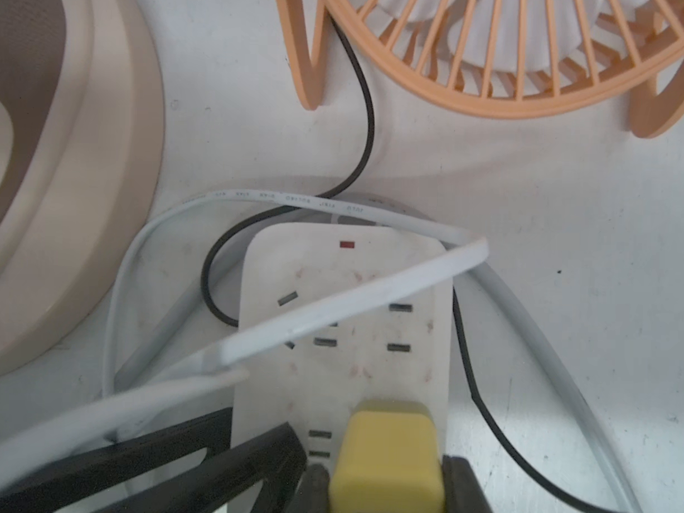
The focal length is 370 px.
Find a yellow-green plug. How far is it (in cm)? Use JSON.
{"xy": [389, 433], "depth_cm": 9.4}
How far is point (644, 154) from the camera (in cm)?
15.8
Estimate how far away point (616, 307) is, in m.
0.15
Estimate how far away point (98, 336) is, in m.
0.17
